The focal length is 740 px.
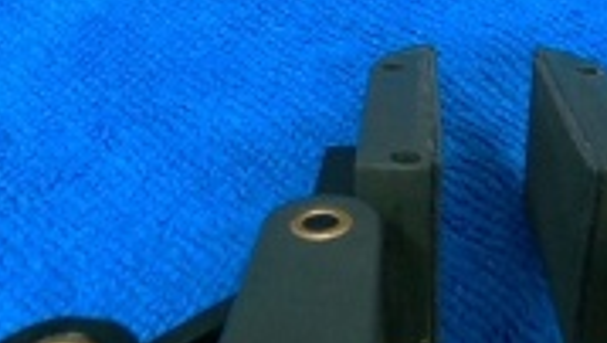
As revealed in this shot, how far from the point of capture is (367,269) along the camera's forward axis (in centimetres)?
6.5

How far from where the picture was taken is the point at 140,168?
0.125 m

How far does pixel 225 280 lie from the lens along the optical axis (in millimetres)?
115

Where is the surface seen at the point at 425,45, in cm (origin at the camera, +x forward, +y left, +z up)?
(10.2, -1.7, 1.8)

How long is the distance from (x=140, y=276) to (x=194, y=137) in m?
0.024

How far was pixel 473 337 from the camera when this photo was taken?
99 mm

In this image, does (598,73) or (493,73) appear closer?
(598,73)

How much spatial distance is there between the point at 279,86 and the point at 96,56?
37 mm

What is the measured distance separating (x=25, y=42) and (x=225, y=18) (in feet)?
0.129

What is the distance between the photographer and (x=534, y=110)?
3.72 inches

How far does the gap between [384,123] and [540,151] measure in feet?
0.078

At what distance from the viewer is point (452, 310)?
0.333 ft

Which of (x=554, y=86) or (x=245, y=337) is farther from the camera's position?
(x=554, y=86)

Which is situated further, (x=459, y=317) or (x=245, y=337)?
(x=459, y=317)

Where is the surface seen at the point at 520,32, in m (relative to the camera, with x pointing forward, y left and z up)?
(0.128, -0.039, 0.025)

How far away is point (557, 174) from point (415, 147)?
0.019 meters

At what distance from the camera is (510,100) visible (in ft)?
0.398

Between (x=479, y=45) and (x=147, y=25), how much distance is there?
2.47 inches

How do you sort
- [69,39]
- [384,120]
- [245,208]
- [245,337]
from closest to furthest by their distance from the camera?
1. [245,337]
2. [384,120]
3. [245,208]
4. [69,39]

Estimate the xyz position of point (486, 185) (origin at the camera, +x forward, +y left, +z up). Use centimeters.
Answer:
(11.3, -2.9, -0.2)

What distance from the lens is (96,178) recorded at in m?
0.126

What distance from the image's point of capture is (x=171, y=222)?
0.118 m

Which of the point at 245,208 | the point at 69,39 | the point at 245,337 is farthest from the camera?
the point at 69,39
